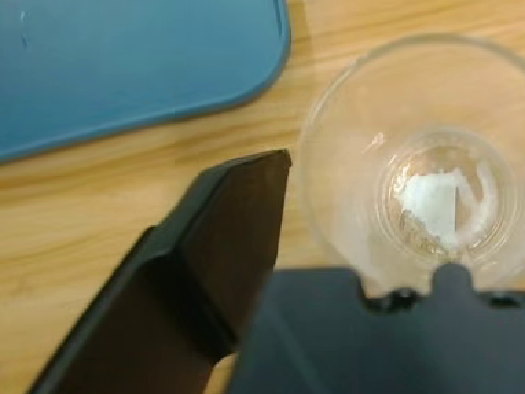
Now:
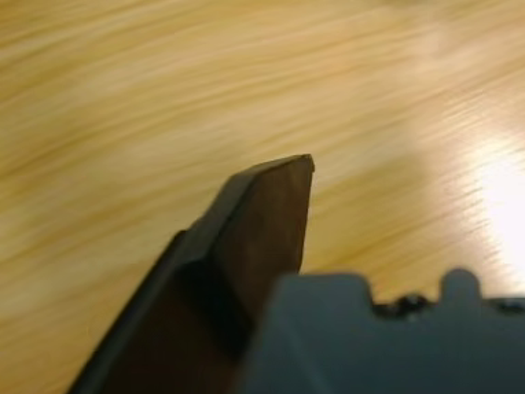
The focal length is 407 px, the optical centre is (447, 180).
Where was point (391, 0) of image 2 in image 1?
out of view
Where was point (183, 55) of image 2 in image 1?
out of view
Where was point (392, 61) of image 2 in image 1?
out of view
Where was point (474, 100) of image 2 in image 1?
out of view
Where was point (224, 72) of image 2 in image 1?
out of view
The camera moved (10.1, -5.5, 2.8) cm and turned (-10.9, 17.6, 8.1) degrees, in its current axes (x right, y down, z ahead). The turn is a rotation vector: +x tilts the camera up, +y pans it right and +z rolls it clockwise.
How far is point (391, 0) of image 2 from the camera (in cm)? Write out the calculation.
Same point in image 1: out of view, so can't triangulate
Estimated depth ≈ 18.5 cm
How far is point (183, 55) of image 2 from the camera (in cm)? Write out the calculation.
Same point in image 1: out of view, so can't triangulate
Estimated depth ≈ 16.3 cm
